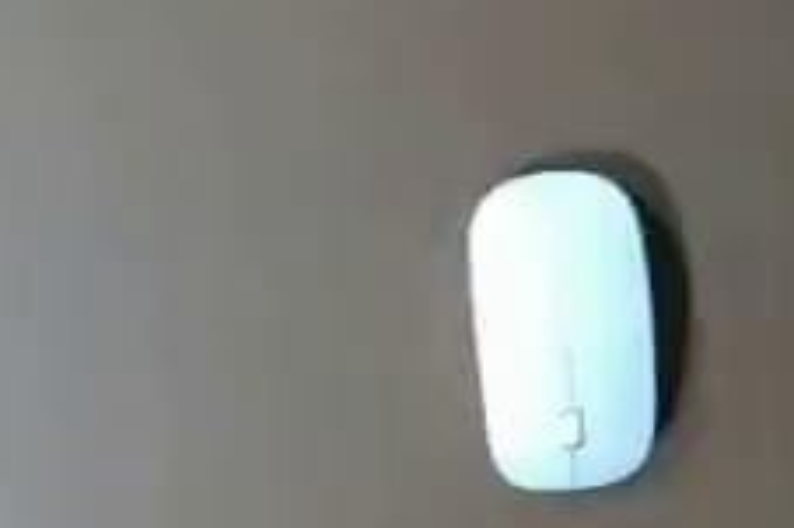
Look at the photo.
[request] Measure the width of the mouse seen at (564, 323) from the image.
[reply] 6.0 centimetres
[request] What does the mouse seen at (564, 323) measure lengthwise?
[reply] 11.4 centimetres
